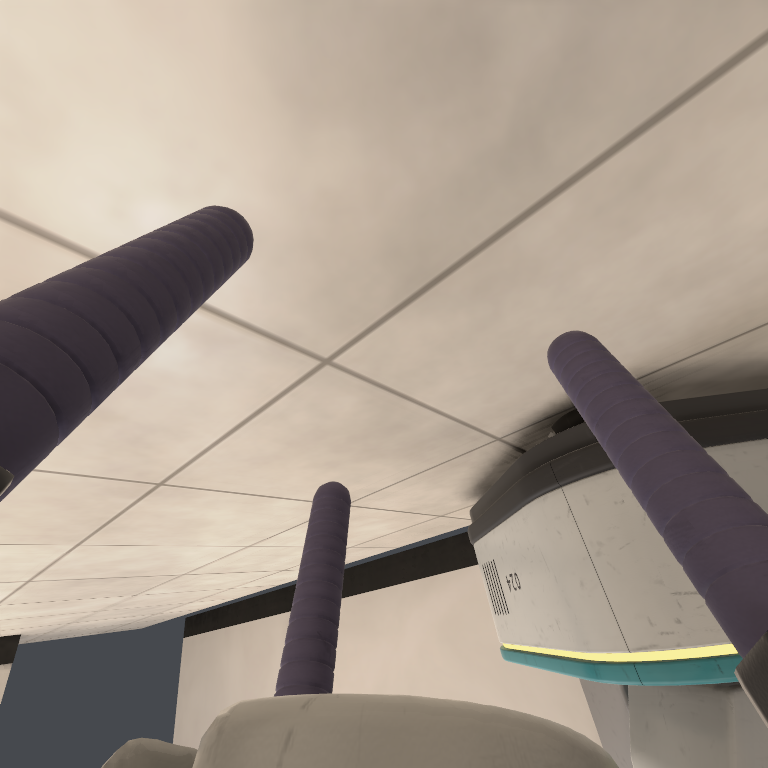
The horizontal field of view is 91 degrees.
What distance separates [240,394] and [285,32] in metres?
0.242

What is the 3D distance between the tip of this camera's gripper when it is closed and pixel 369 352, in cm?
15.7

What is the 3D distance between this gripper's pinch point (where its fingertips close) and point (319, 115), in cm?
11.0

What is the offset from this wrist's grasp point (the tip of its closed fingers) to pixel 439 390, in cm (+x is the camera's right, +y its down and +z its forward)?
(5.5, 1.0, 22.5)

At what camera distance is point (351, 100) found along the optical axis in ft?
0.500

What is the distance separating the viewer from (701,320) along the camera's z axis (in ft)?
1.101

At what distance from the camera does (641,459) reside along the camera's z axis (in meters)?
0.082

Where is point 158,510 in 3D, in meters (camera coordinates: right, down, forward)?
(-0.313, 0.176, 0.525)

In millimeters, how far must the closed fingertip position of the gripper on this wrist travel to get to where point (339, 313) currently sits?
125

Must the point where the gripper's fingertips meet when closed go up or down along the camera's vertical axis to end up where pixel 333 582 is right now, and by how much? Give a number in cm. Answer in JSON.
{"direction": "down", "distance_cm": 7.4}

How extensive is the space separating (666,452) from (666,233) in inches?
9.05

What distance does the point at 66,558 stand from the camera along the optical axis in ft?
2.149

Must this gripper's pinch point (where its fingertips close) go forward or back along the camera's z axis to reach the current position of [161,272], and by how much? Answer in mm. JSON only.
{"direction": "back", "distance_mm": 75}

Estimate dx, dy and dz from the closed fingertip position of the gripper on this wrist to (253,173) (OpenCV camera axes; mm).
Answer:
(-57, -91, 29)

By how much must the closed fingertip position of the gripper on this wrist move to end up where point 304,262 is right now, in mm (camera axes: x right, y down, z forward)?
(-44, -65, 74)

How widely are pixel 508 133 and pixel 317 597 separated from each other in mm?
208

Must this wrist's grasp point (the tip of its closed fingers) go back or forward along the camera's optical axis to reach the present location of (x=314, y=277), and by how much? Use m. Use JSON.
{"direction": "forward", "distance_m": 0.084}

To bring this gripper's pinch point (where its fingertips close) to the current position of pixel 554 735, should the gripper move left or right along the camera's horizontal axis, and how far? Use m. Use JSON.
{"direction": "right", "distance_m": 0.018}

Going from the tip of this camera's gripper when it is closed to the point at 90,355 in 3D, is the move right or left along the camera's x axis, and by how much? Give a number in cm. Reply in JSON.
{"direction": "left", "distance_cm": 3.6}

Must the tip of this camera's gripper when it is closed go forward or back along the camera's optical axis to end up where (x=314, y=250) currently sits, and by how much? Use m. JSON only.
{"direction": "forward", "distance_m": 0.068}
